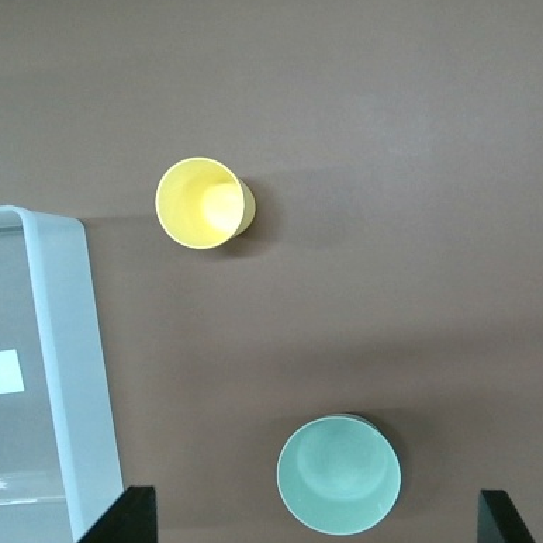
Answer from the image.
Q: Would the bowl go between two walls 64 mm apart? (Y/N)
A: N
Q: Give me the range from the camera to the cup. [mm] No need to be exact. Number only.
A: 535
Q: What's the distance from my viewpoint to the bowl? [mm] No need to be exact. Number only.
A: 571
